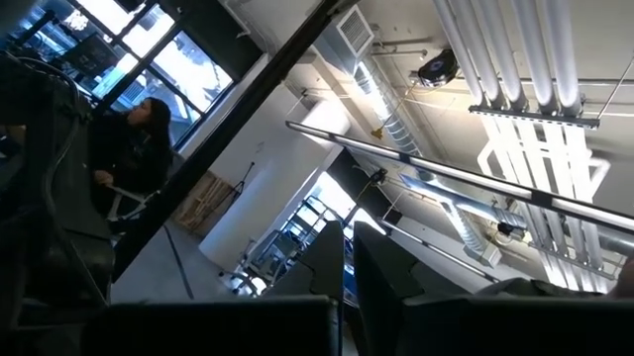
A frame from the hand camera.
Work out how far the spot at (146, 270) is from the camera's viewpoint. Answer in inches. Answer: 136.8 in
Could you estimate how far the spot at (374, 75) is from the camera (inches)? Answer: 133.0 in
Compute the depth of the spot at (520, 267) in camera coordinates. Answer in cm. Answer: 508.0 cm
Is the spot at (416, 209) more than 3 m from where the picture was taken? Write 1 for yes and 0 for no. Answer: 1
